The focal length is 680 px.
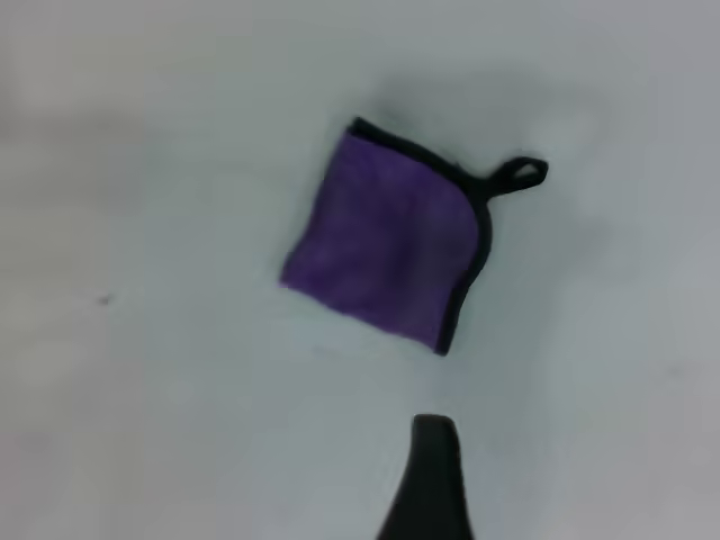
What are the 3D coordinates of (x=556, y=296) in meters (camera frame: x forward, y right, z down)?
(0.440, 0.130, 0.013)

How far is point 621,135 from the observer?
0.42 m

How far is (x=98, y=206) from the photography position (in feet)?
1.40

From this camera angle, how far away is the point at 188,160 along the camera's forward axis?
0.42 meters

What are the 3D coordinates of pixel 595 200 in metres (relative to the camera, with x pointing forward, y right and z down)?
(0.428, 0.150, -0.047)

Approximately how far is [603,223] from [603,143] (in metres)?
0.05

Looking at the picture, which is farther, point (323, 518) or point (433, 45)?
point (323, 518)

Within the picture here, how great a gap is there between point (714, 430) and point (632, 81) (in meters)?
0.23

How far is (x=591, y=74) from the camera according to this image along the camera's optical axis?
0.41 m

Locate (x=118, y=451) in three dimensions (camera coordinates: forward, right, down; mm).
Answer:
(457, -156, 117)

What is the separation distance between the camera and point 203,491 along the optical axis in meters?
0.46

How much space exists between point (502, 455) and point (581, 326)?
100mm

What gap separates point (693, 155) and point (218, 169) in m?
0.29

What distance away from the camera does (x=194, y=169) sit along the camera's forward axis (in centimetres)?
42.3

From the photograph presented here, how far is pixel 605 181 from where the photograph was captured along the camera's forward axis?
16.77 inches

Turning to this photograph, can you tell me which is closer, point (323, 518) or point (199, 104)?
point (199, 104)

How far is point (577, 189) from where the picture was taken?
427 millimetres

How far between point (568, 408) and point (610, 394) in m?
0.03

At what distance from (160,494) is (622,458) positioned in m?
0.31

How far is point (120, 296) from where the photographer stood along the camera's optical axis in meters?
0.44

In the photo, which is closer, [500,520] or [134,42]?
[134,42]
